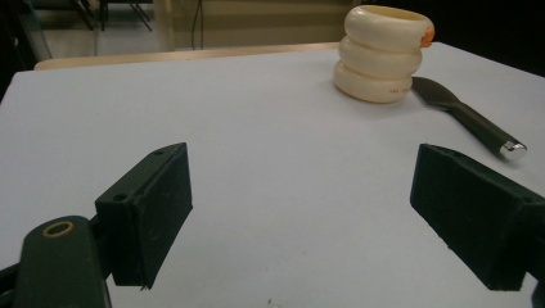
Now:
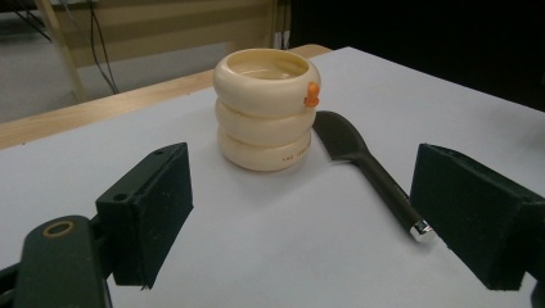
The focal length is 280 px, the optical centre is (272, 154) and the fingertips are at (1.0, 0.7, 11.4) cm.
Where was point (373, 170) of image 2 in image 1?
[465, 112]
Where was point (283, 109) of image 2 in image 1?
[402, 43]
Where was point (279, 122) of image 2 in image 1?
[394, 57]
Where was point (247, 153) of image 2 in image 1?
[360, 82]
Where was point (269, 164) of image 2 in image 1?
[376, 95]
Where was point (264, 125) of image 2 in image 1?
[381, 58]
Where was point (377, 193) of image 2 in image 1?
[466, 129]
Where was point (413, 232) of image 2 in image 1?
[502, 151]
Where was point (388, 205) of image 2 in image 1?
[477, 136]
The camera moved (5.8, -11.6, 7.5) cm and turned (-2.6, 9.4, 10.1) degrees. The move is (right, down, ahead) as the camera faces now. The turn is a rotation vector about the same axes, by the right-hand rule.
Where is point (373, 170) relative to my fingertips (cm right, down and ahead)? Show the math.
Same point in image 1: (465, 112)
Lens distortion: small
With the camera's turn undone = (465, 112) rotated by (2.6, -9.4, -10.1) degrees = (395, 76)
Shift in y = 76 - 170 = -94 px
Pixels from centre = 76 - 154 = -78 px
Depth = (focal length * move down - pixels from centre * move ahead) / shift = (280 * (-11.6) - (-78) * 7.5) / (-94) = (-3248 - (-585)) / (-94) = -2663 / (-94) = 28.3 cm
Right of the camera = (x - centre x) * depth / focal length = (373 - 272) * 28.3 / 280 = 10.2 cm
Down from the camera = (y - centre y) * depth / focal length = (170 - 154) * 28.3 / 280 = 1.6 cm
From the fingertips = (right, down, depth) - fingertips = (10.2, 1.6, 28.3) - (1.0, 0.7, 11.4) = (9.2, 0.9, 16.9) cm
Between the fingers? no
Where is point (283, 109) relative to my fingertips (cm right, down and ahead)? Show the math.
Same point in image 1: (402, 43)
Lens distortion: small
With the camera's turn undone = (402, 43) rotated by (2.6, -9.4, -10.1) degrees = (331, 18)
Shift in y = 18 - 109 = -91 px
Pixels from centre = 18 - 154 = -136 px
Depth = (focal length * move down - pixels from centre * move ahead) / shift = (280 * (-11.6) - (-136) * 7.5) / (-91) = (-3248 - (-1020)) / (-91) = -2228 / (-91) = 24.5 cm
Right of the camera = (x - centre x) * depth / focal length = (283 - 272) * 24.5 / 280 = 1.0 cm
Down from the camera = (y - centre y) * depth / focal length = (109 - 154) * 24.5 / 280 = -3.9 cm
From the fingertips = (right, down, depth) - fingertips = (1.0, -3.9, 24.5) - (1.0, 0.7, 11.4) = (0.0, -4.6, 13.1) cm
Between the fingers? no
